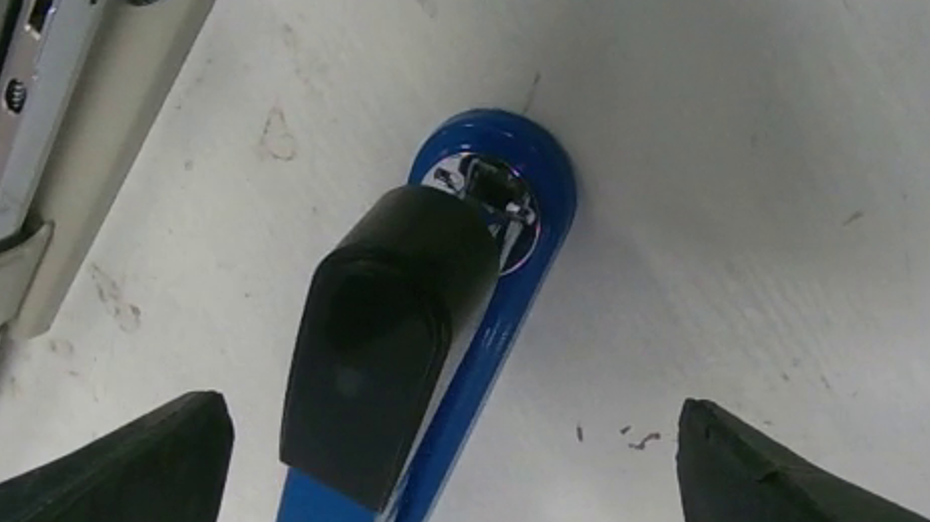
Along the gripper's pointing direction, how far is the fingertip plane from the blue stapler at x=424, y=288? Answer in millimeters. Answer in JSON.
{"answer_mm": 13}
